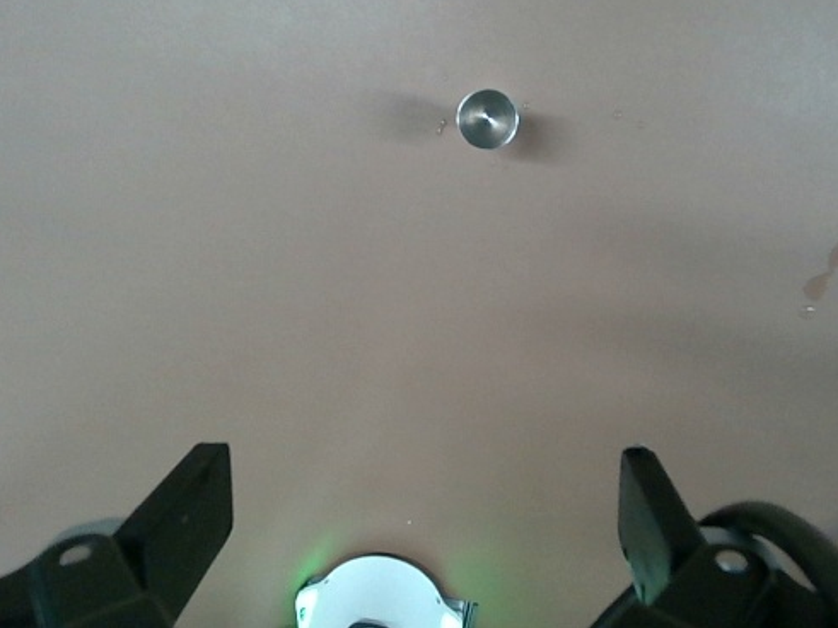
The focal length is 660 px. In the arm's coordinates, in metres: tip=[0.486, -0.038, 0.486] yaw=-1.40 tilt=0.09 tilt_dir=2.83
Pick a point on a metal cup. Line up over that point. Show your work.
Metal cup: at (487, 118)
Going straight down, the gripper lands at: (479, 209)
Gap right in the picture ≈ 0.010 m
Gap up in the picture ≈ 0.089 m
Picture right, in the arm's axes = (cos(yaw), sin(yaw)) = (cos(-1.40), sin(-1.40)) = (0.170, -0.985)
Picture up, in the arm's axes = (-sin(yaw), cos(yaw)) = (0.985, 0.170)
Move = gap right · picture right + gap up · picture up = 0.010 · (0.170, -0.985) + 0.089 · (0.985, 0.170) = (0.089, 0.005) m
Target = tip + move = (0.486, -0.038) + (0.089, 0.005) = (0.575, -0.033) m
Distance to move = √(0.089² + 0.005²) = 0.089 m
Lined up before moving (within 0.02 m)? 0.089 ≥ 0.02, so no
